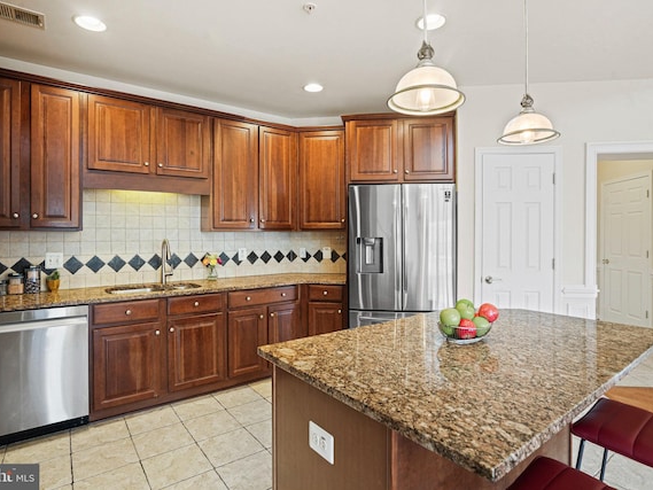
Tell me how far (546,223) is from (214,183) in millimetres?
2922

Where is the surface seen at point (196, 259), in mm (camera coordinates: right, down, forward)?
(-1258, 144, 3769)

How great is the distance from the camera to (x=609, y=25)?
241 cm

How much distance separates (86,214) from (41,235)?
347 mm

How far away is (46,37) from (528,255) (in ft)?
12.8

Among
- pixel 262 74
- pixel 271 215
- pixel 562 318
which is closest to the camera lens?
pixel 562 318

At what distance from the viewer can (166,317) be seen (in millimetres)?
3002

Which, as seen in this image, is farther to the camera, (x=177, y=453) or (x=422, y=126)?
(x=422, y=126)

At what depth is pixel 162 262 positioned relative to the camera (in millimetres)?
3480

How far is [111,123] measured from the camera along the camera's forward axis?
2992mm

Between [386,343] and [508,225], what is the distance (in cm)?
225

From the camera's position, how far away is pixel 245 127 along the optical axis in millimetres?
3688

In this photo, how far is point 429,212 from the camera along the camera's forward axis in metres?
3.41

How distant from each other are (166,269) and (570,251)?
355 cm

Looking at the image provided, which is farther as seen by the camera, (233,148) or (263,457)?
(233,148)

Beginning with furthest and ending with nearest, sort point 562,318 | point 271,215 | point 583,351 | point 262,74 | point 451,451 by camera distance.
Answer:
point 271,215
point 262,74
point 562,318
point 583,351
point 451,451

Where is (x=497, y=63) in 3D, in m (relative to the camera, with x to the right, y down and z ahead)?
(1.29, -1.37, 2.94)

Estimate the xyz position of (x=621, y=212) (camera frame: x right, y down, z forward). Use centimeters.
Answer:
(402, -44, 529)

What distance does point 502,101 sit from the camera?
132 inches

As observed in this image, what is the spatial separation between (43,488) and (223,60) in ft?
9.41

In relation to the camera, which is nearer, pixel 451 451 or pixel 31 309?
pixel 451 451

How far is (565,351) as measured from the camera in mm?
1506

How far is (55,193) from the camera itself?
110 inches
